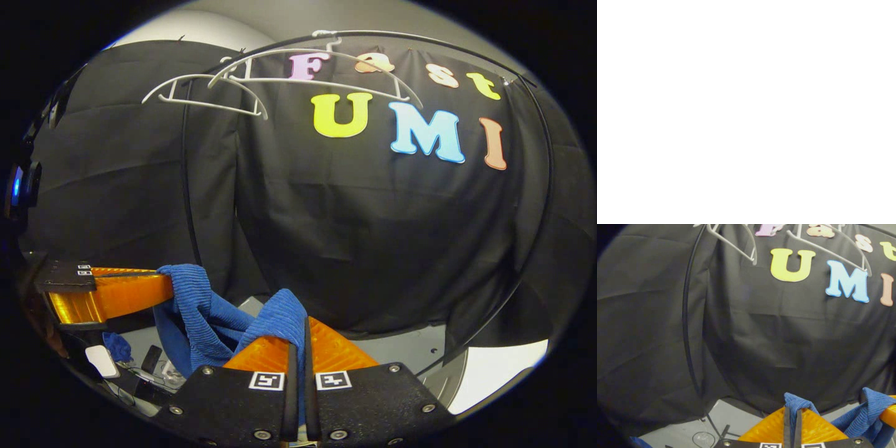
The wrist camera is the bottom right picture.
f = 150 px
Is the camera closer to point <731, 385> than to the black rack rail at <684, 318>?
no
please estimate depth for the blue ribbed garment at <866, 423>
It's about 0.084 meters away.
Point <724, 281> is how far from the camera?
It's about 1.037 meters away.
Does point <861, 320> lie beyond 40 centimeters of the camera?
yes
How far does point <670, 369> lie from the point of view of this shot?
The camera is 0.965 meters from point <670, 369>.
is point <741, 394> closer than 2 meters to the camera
yes
